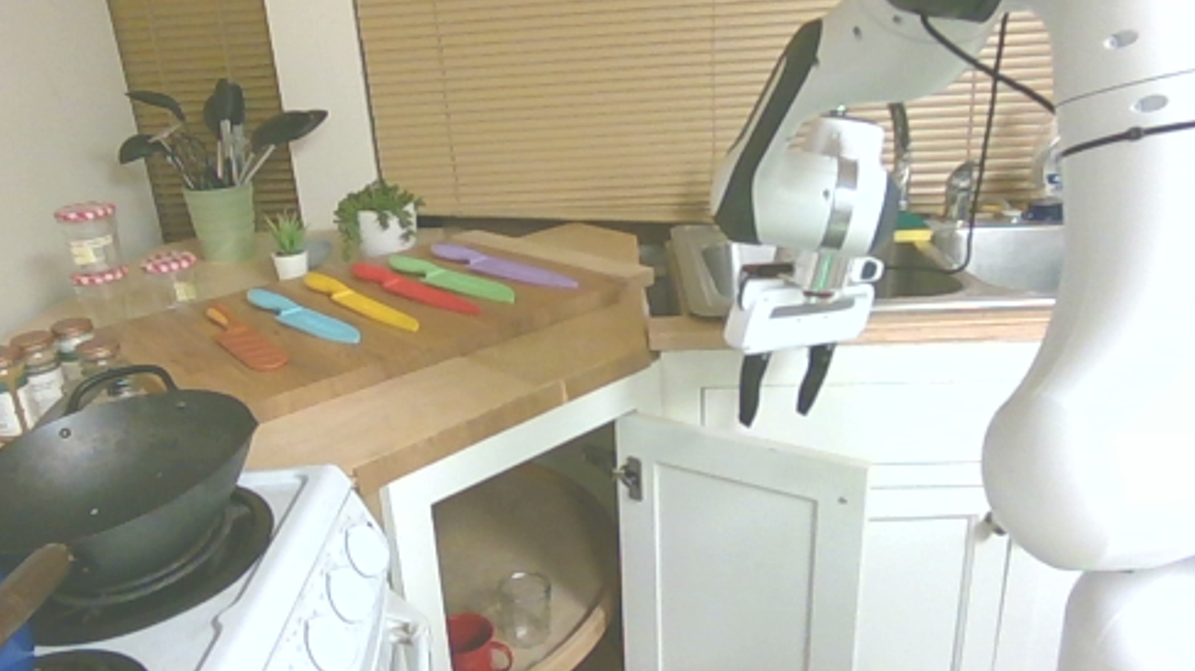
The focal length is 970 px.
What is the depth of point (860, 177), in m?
0.917
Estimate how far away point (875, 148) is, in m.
0.963
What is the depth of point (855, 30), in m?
0.742
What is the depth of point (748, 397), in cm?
110.7
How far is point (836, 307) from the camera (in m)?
1.098
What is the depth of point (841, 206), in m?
0.913
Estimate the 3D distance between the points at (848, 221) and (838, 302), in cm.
19.8
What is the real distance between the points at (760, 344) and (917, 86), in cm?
36.3
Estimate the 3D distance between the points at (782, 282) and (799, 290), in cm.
2.3
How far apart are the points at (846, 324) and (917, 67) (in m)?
0.429
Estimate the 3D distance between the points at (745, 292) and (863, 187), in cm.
17.2
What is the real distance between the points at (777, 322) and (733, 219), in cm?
16.6
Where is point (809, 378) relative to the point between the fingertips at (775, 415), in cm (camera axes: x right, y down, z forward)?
4.1, -4.3, 0.2
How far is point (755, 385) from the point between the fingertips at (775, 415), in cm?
7.6
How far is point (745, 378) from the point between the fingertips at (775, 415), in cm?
7.6
